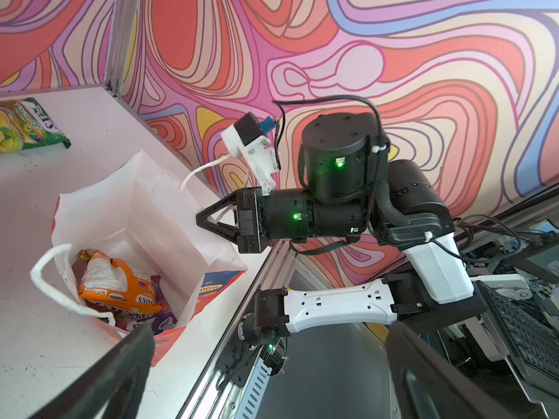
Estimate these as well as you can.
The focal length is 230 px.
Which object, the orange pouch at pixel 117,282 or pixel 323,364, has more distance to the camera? Between the orange pouch at pixel 117,282 and pixel 323,364, the one lying at greater depth is pixel 323,364.
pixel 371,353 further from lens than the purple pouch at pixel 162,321 Yes
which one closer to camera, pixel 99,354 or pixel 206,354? Between pixel 99,354 and pixel 206,354, the one more in the foreground is pixel 99,354.
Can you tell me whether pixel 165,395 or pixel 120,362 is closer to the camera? Measured from the camera, the closer of pixel 165,395 and pixel 120,362 is pixel 120,362.
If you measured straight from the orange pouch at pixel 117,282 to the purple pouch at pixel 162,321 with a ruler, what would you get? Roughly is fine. The real-world distance between the orange pouch at pixel 117,282 and the purple pouch at pixel 162,321 is approximately 95 millimetres.
